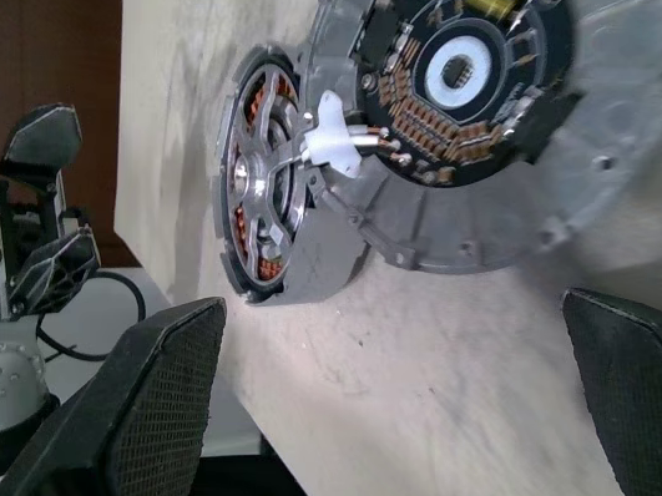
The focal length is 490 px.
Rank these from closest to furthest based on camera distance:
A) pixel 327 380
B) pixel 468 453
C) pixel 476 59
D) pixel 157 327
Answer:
1. pixel 157 327
2. pixel 476 59
3. pixel 468 453
4. pixel 327 380

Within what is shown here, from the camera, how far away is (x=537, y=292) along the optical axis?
112 mm

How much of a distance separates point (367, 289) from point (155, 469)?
118 mm

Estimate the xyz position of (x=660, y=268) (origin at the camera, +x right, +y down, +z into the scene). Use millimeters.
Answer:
(63, 4, 91)

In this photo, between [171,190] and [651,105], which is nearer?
[651,105]

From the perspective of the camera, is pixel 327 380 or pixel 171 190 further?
pixel 171 190

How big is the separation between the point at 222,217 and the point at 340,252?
3.03 inches

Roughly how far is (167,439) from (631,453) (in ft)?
0.236

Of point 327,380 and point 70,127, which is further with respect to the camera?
point 70,127

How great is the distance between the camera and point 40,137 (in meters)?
0.268

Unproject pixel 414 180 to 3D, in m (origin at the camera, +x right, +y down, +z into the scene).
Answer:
(0.020, -0.016, 0.116)

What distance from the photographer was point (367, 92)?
12.8cm

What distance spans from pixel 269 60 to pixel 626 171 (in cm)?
13.6

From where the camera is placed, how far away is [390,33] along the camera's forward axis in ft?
0.406

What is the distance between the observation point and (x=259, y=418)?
0.261m

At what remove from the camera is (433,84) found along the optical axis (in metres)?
0.117

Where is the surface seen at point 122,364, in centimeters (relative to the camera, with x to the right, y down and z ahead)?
(-3.0, 1.7, 7.0)

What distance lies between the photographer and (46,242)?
10.77 inches

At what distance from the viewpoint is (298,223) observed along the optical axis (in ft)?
0.519

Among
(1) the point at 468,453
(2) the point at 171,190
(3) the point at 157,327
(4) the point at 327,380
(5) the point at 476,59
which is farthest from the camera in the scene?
(2) the point at 171,190

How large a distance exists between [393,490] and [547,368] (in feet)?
0.269

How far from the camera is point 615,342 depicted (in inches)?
3.12

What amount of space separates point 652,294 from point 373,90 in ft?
0.261
